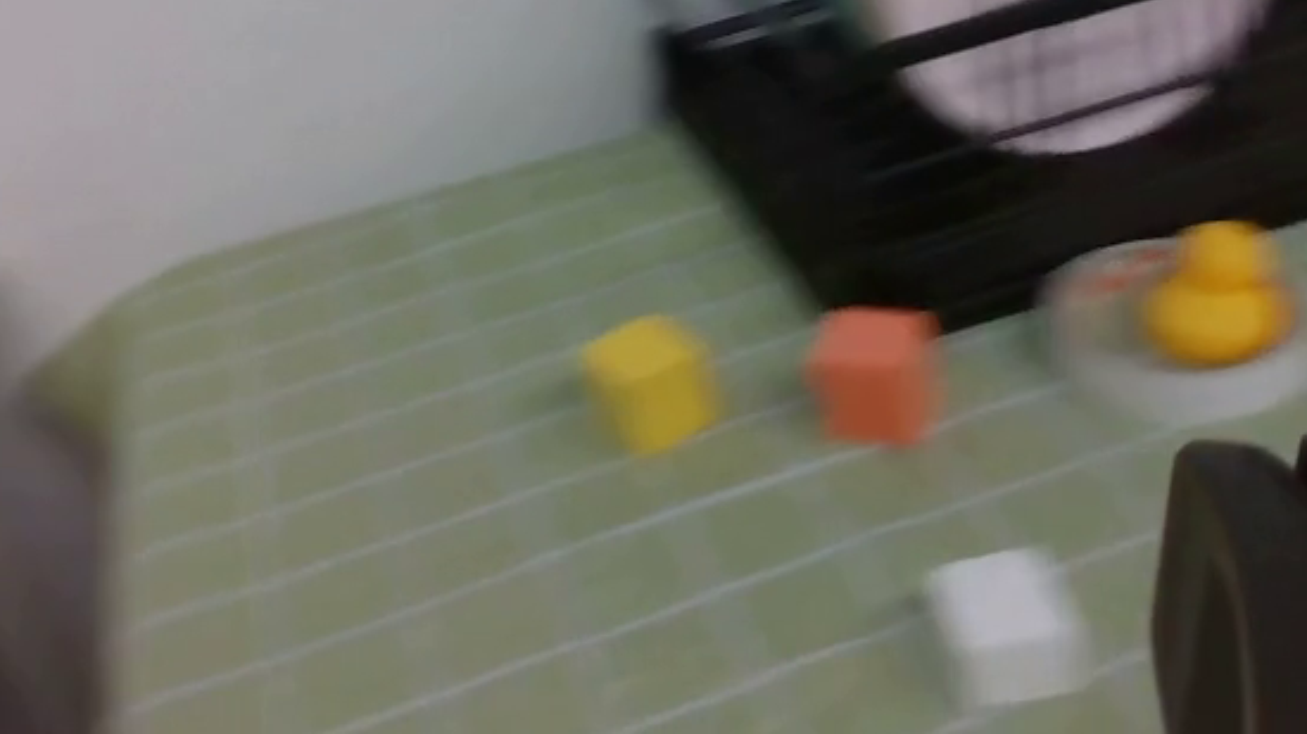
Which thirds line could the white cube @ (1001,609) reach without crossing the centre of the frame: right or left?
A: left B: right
B
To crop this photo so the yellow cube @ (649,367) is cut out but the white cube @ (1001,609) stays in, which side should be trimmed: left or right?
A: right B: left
B
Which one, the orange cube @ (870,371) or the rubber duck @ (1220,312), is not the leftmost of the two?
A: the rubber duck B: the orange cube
A
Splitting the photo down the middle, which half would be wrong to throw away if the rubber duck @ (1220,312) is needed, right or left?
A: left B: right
B
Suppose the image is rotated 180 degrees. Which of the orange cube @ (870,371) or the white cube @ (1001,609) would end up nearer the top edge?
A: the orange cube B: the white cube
B
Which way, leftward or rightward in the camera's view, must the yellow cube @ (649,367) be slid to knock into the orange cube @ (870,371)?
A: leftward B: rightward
B
